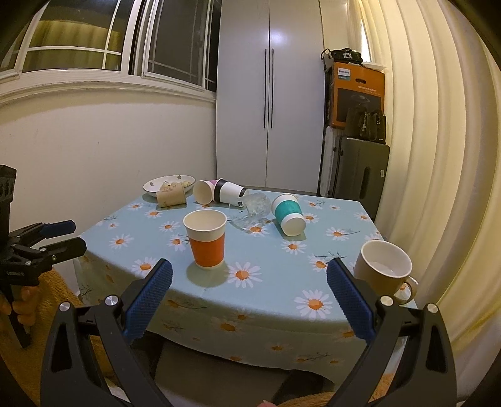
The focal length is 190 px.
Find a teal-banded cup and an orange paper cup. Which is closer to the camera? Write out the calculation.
Teal-banded cup: pixel (286, 209), depth ≈ 43.5 cm
Orange paper cup: pixel (200, 238), depth ≈ 28.9 cm
Compare the depths: 28.9 < 43.5
Closer to the camera: orange paper cup
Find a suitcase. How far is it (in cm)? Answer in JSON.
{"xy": [360, 161], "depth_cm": 108.9}
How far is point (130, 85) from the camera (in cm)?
68.2
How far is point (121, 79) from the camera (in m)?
0.605
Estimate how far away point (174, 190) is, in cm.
54.9
